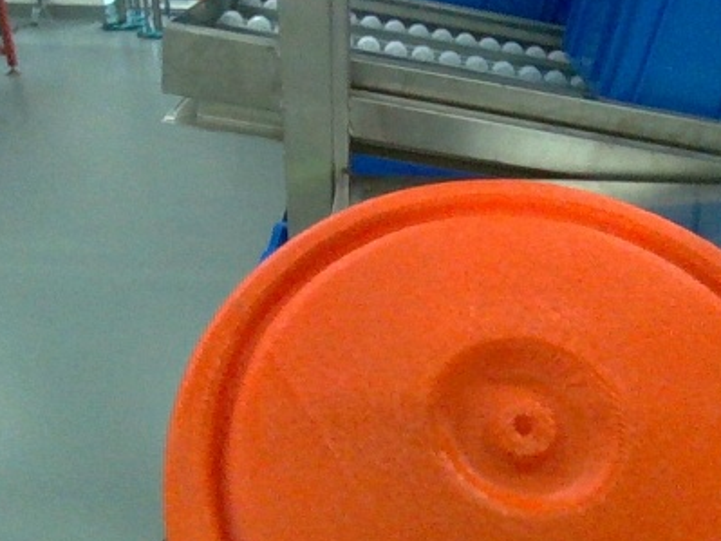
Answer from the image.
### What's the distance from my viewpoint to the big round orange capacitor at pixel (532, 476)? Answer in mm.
67 mm

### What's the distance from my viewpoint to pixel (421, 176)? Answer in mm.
745 mm

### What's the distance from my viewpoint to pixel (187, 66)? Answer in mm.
760 mm

